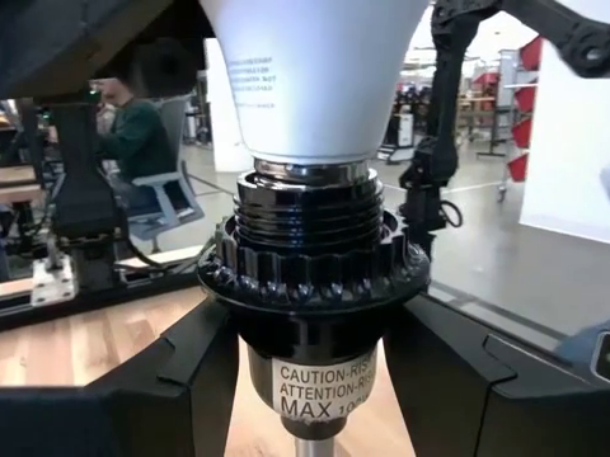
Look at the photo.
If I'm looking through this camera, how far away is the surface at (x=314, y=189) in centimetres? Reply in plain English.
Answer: About 7.9 centimeters from the camera.
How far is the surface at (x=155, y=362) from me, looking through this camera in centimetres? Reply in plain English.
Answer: Depth: 6.3 centimeters.
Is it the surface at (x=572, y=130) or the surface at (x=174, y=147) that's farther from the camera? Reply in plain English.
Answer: the surface at (x=572, y=130)
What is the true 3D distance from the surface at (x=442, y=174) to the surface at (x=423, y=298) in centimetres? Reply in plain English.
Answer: Somewhere around 75.6 centimeters.
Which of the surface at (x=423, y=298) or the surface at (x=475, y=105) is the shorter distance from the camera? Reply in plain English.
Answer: The surface at (x=423, y=298) is nearer.
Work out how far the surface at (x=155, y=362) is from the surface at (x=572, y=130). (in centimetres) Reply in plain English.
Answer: Looks like 384.9 centimeters.
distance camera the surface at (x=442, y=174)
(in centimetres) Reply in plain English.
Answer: That's 80.3 centimeters.
